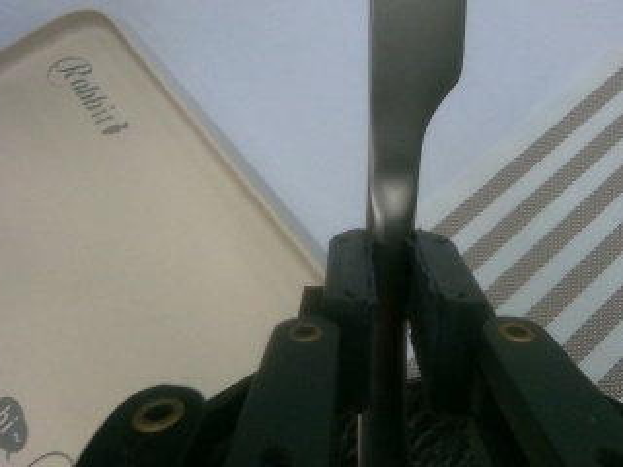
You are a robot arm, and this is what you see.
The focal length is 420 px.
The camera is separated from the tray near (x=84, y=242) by 278 millimetres.
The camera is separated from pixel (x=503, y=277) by 223 millimetres.
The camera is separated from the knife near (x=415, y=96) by 76 millimetres.
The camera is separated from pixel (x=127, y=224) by 277 millimetres.
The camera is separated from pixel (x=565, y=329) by 206 millimetres.
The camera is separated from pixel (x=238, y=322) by 239 millimetres.
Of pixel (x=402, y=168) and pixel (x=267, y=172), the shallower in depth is pixel (x=402, y=168).
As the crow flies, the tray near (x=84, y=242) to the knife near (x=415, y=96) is 260 millimetres.
